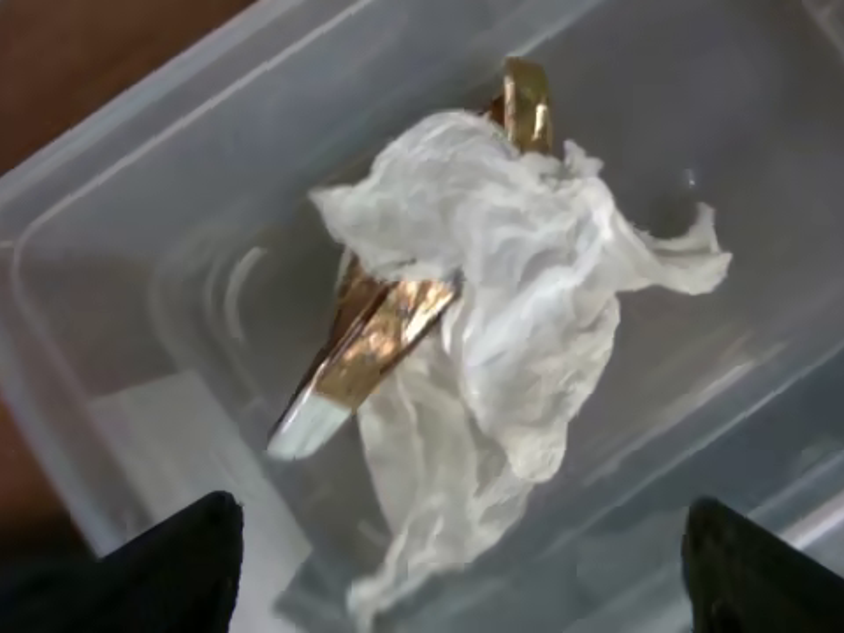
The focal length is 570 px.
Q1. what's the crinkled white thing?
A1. It looks like a crumpled tissue or thin paper napkin.

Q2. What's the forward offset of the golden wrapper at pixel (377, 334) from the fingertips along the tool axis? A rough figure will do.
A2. 11 cm

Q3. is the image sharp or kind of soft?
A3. It's fairly soft and blurry, with fine detail smeared.

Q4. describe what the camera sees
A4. A crumpled white tissue and a shiny gold wrapper lie in a clear plastic bin, with dark gripper fingertips at the bottom corners.

